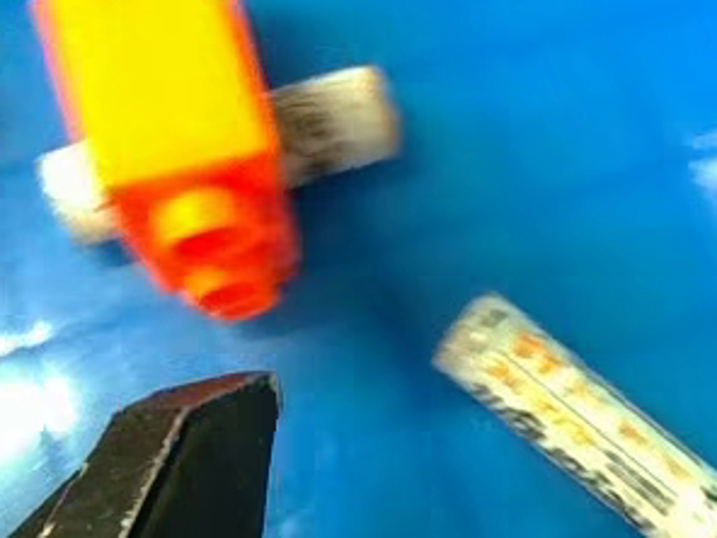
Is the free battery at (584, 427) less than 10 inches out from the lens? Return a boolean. true
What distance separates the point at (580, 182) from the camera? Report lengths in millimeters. Close to 153 millimeters.
